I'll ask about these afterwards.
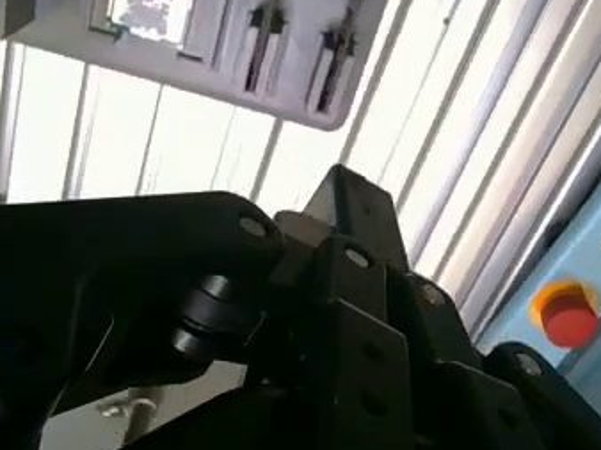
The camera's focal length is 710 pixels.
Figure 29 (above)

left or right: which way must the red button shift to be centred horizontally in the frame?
left
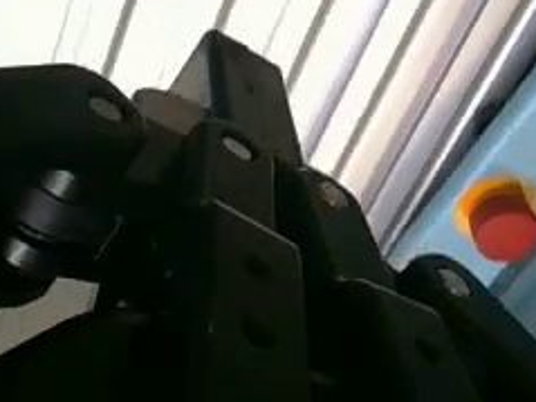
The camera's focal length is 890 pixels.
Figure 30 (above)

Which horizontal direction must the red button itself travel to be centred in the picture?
left
